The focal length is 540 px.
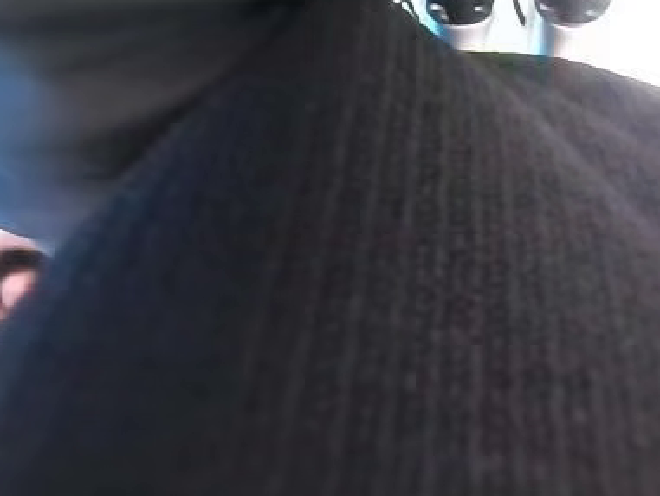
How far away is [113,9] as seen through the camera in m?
0.055

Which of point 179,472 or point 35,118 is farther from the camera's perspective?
point 35,118

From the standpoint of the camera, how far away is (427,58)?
6.5 centimetres

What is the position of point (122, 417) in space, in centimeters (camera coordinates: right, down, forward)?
(-1.6, 1.3, 4.5)

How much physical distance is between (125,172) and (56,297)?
0.021 metres

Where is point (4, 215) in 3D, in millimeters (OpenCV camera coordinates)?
(-43, -4, 78)

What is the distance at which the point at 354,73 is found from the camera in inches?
2.46

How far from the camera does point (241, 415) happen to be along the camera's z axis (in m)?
0.044

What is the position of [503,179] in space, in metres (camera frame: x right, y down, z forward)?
(0.019, -0.007, 0.057)

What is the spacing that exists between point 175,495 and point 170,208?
0.027 m

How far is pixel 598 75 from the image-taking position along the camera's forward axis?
0.255 feet

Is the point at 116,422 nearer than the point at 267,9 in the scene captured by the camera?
Yes

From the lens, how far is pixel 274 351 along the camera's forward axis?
0.153 feet

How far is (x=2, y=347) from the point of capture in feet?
0.171

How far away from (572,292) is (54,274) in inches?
1.96

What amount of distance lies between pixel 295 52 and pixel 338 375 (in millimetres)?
39

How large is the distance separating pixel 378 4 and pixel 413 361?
0.048 metres

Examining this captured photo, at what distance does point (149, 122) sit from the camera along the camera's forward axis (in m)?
0.065

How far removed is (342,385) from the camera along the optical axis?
45 mm
